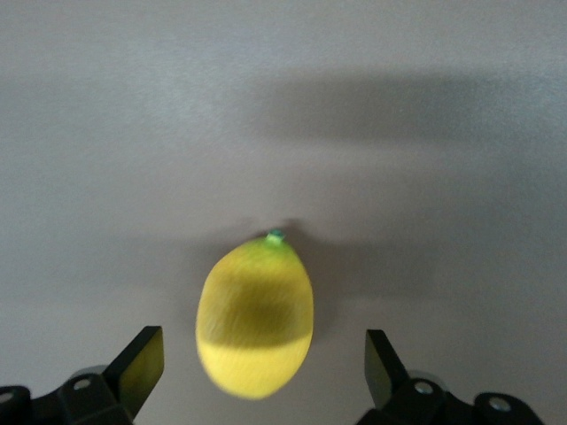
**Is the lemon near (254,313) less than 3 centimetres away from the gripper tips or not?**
Yep.

